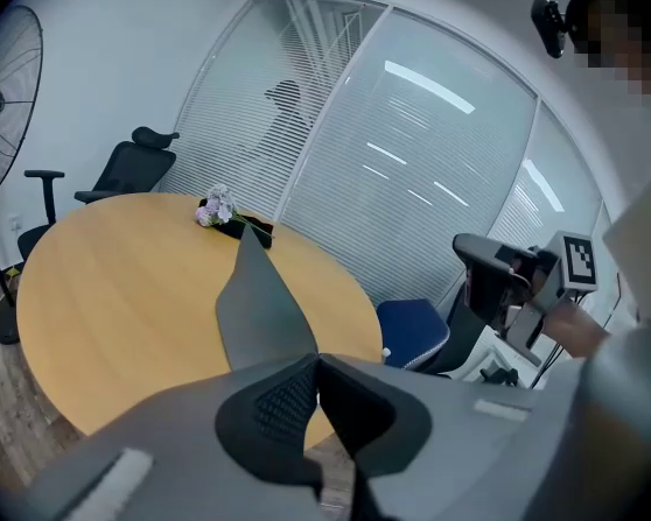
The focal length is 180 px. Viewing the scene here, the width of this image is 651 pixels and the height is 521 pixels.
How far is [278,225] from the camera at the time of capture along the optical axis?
92.5 cm

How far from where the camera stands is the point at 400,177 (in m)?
0.835

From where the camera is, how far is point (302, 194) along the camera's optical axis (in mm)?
934

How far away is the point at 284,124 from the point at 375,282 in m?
1.042

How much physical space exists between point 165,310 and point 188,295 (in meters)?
0.055

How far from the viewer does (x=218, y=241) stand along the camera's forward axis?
474 mm

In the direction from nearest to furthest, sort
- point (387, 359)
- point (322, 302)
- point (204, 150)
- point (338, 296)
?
1. point (322, 302)
2. point (338, 296)
3. point (387, 359)
4. point (204, 150)

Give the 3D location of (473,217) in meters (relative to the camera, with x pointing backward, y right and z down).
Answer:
(-0.816, 0.825, -0.248)

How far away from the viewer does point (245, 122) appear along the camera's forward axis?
0.853 metres

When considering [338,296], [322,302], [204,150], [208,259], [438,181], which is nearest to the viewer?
[208,259]

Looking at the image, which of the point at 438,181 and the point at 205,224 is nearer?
the point at 205,224

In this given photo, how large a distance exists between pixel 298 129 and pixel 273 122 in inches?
6.37

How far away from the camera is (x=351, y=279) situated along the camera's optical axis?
0.733 metres

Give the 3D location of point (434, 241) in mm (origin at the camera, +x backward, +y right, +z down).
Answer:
(-890, 603, -107)

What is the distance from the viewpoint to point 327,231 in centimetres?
96.6

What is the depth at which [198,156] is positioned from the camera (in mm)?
946

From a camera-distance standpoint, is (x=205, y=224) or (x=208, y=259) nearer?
(x=208, y=259)

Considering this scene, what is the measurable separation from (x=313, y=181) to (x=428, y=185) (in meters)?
0.614

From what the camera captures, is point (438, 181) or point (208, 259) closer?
point (208, 259)

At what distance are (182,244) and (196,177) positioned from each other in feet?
3.187

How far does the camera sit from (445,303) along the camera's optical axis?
3.116ft

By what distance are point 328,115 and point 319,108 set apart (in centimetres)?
6.5

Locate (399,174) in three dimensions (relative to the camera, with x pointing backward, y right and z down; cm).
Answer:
(-83.1, 38.4, -44.9)
